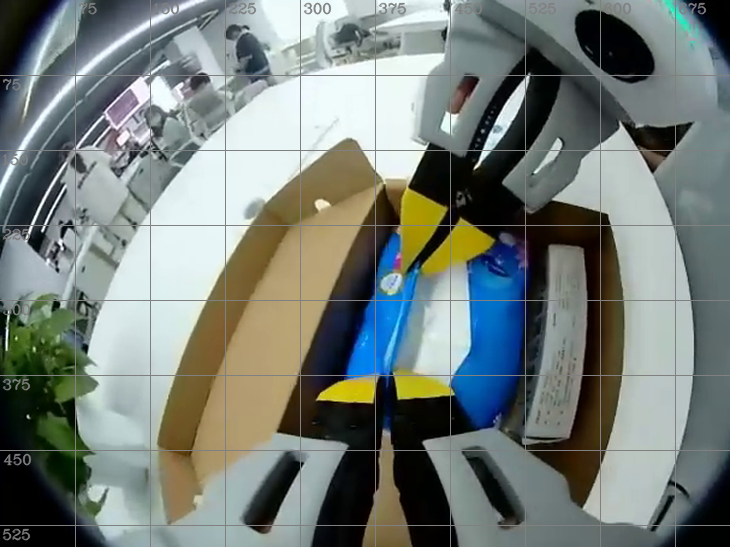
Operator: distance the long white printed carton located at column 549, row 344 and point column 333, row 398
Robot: 4.4 inches
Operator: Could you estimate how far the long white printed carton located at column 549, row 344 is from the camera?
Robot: 4.2 inches
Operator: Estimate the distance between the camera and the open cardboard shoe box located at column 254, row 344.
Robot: 7.0 inches
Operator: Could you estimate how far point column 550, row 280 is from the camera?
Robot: 4.8 inches
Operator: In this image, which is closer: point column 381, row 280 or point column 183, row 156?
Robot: Point column 381, row 280
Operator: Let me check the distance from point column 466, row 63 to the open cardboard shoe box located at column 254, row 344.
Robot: 8.3 inches
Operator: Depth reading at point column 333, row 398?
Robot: 3.3 inches
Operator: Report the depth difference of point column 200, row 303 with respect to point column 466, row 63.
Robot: 8.9 inches
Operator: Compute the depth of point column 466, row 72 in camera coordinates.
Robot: 2.6 inches
